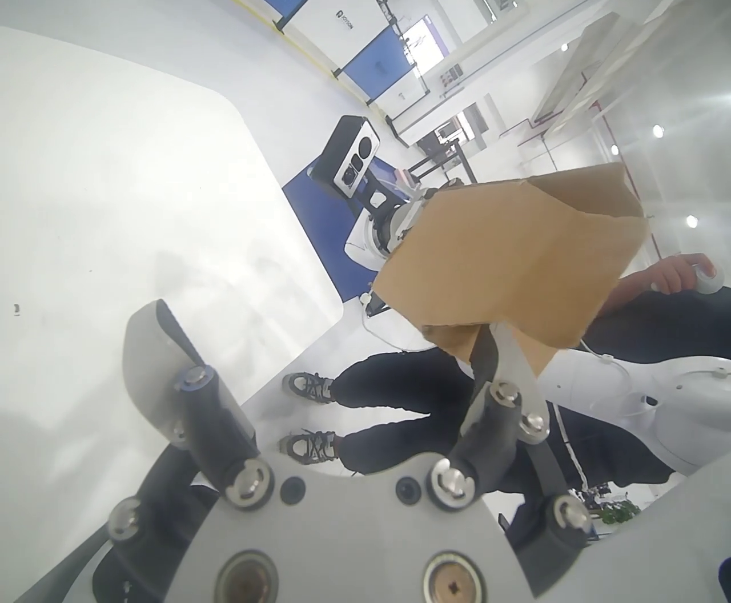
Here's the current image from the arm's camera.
1. What is the depth value of the carton near 508,257? Report lengths in m.
Approximately 0.11 meters
2. Determine the additional camera distance of the point at 595,142 over the point at 321,457. Report lengths in m.
Approximately 4.32 meters
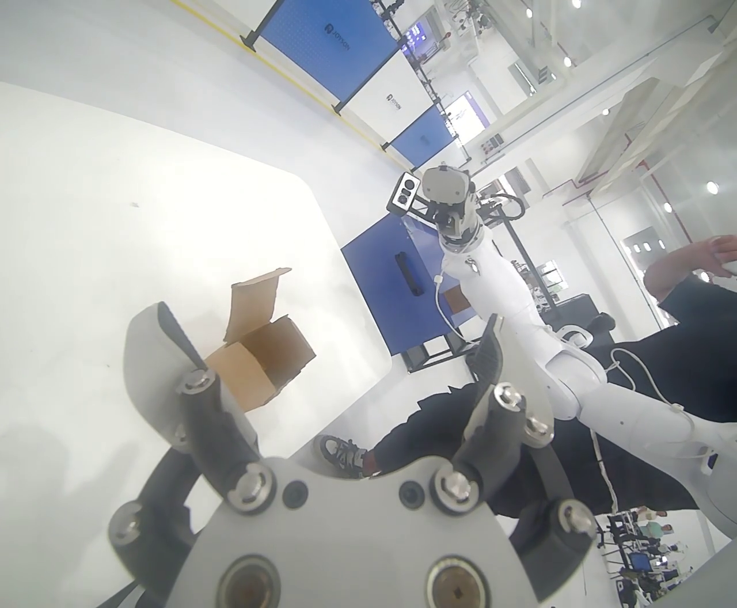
3. What is the depth value of the point at 320,68? Report lengths in m.
Approximately 2.98 meters
4. Determine the additional camera distance of the point at 464,139 over the point at 270,149. Report lengths in m.
Approximately 3.26 meters
